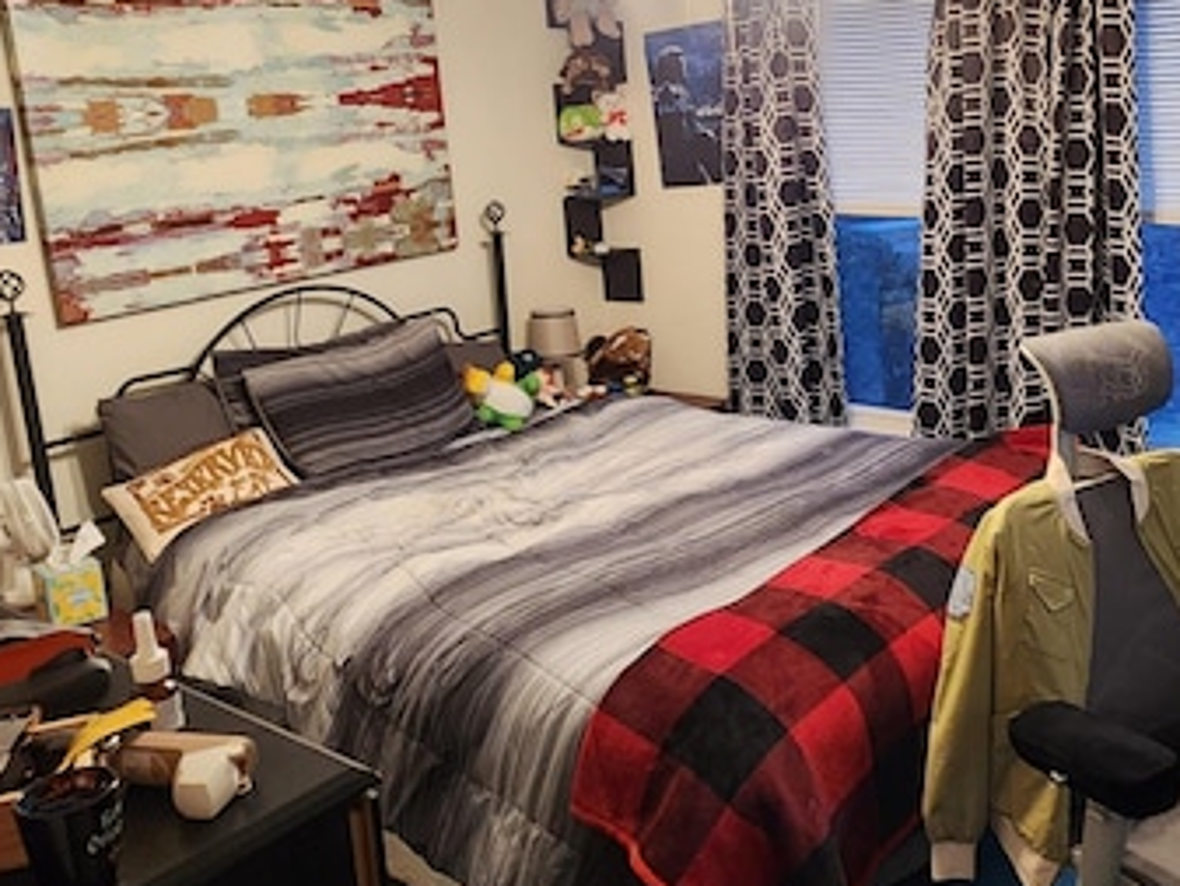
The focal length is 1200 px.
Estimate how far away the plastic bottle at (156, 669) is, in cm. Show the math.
Edge pixels: (137, 610), (165, 730)
True span ~ 14.6 cm
Apparent span = sqrt((165 - 137)**2 + (730 - 610)**2) = 123 px
Distance from the camera = focal length * true span / apparent span = 1200 * 14.6 / 123 = 142.4 cm
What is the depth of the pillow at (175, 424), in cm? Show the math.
Edge pixels: (103, 449), (225, 402)
True span ~ 36.7 cm
Apparent span = sqrt((225 - 103)**2 + (449 - 402)**2) = 131 px
Distance from the camera = focal length * true span / apparent span = 1200 * 36.7 / 131 = 336.2 cm
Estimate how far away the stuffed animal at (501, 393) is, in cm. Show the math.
Edge pixels: (463, 387), (540, 387)
True span ~ 25.6 cm
Apparent span = 540 - 463 = 77 px
Distance from the camera = focal length * true span / apparent span = 1200 * 25.6 / 77 = 399.0 cm
